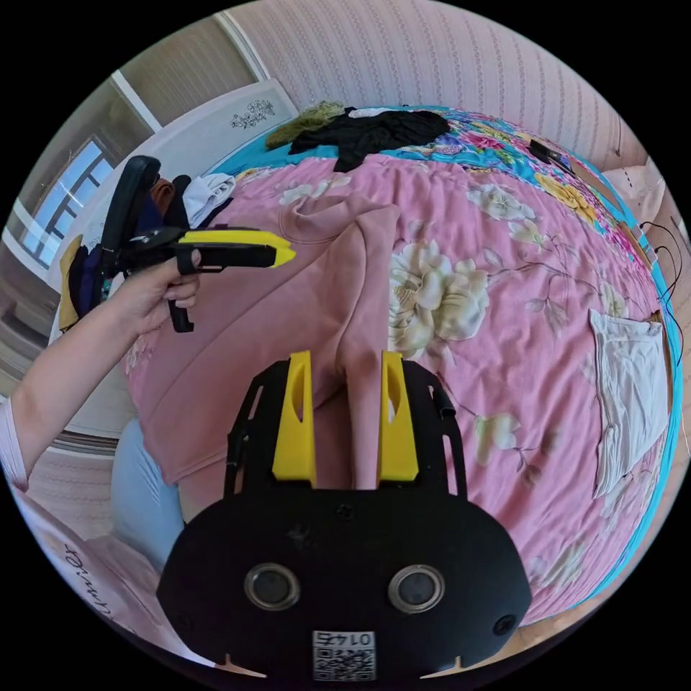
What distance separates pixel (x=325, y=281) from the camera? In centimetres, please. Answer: Close to 22.1 centimetres.
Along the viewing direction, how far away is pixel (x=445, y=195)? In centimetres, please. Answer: The depth is 22.7 centimetres.
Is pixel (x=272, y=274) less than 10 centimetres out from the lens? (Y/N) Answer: N.
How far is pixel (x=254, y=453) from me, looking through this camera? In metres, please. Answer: Around 0.063 metres.
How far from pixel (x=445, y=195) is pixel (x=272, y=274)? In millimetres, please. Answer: I get 289 millimetres.
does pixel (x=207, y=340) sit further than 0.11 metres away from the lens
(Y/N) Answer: Y.
